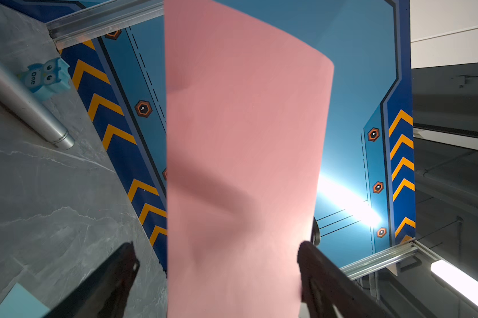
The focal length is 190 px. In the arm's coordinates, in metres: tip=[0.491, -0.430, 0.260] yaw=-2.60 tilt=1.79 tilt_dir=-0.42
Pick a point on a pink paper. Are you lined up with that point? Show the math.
Pink paper: at (250, 80)
Going straight down, the gripper lands: left of the image
Error right in the image: about -0.069 m (measured parallel to the ground, though from here the point appears right of the landing spot)
Error up in the image: about -0.008 m
Image right, in the arm's axes = (cos(yaw), sin(yaw)) = (cos(-2.60), sin(-2.60)) = (-0.857, -0.516)
Image up, in the arm's axes = (-sin(yaw), cos(yaw)) = (0.516, -0.857)
Move = error right * image right + error up * image up = -0.069 * (-0.857, -0.516) + (-0.008) * (0.516, -0.857) = (0.055, 0.042) m
Target = tip + move = (0.491, -0.430) + (0.055, 0.042) = (0.546, -0.388) m
Distance to move = sqrt(0.055^2 + 0.042^2) = 0.069 m
Lined up (within 0.02 m)? 0.069 >= 0.02, so no
